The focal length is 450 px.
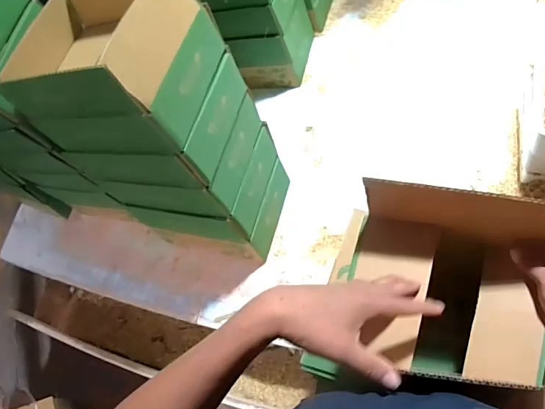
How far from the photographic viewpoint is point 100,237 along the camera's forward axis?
3.387 feet

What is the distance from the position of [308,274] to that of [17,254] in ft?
2.59

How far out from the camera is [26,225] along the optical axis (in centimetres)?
112.6

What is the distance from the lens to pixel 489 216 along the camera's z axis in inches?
17.40

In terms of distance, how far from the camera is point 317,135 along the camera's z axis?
38.51 inches

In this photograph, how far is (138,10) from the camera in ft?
1.57

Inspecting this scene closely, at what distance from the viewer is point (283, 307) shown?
0.38m

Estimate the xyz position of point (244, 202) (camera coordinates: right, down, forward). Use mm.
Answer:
(-47, -4, 771)

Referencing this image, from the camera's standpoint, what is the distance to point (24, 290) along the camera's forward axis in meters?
1.88

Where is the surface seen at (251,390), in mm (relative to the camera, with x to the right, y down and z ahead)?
(-53, 391, 900)

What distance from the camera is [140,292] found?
926mm

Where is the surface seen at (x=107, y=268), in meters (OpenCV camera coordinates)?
(-0.378, 0.140, 0.973)

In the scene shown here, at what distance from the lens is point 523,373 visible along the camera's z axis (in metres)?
0.42
